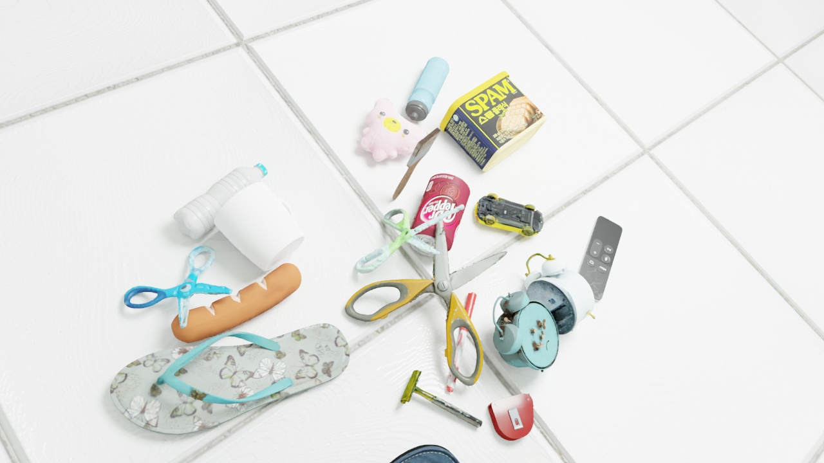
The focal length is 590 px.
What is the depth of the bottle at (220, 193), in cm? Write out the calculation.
Opposite edges: (180, 230), (265, 168)
Physical size parallel to the image plane: about 13.8 cm
Size in the image = sqrt((265 - 180)^2 + (230 - 168)^2) = 105 px
Depth = focal length * physical size / size in the image = 590 * 13.8 / 105 = 77.5 cm
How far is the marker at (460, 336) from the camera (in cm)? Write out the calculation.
Opposite edges: (472, 292), (448, 393)
Physical size parallel to the image plane: about 13.7 cm
Size in the image = sqrt((472 - 448)^2 + (393 - 292)^2) = 104 px
Depth = focal length * physical size / size in the image = 590 * 13.7 / 104 = 77.7 cm
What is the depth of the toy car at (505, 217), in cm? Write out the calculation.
Opposite edges: (476, 206), (543, 225)
Physical size parallel to the image plane: about 10.4 cm
Size in the image = sqrt((543 - 476)^2 + (225 - 206)^2) = 70 px
Depth = focal length * physical size / size in the image = 590 * 10.4 / 70 = 87.7 cm
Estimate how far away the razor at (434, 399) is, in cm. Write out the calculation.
Opposite edges: (401, 396), (482, 422)
Physical size parallel to the image plane: about 10.5 cm
Size in the image = sqrt((482 - 401)^2 + (422 - 396)^2) = 85 px
Depth = focal length * physical size / size in the image = 590 * 10.5 / 85 = 72.9 cm
